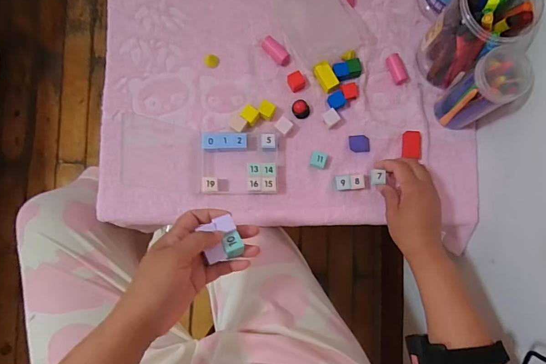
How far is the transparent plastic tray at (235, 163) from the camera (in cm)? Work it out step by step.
Edge pixels: (201, 161), (278, 161)
Real span: about 11.1 cm
Apparent span = 278 - 201 = 77 px
Focal length: about 360 px
Distance = focal length * real span / apparent span = 360 * 11.1 / 77 = 51.9 cm
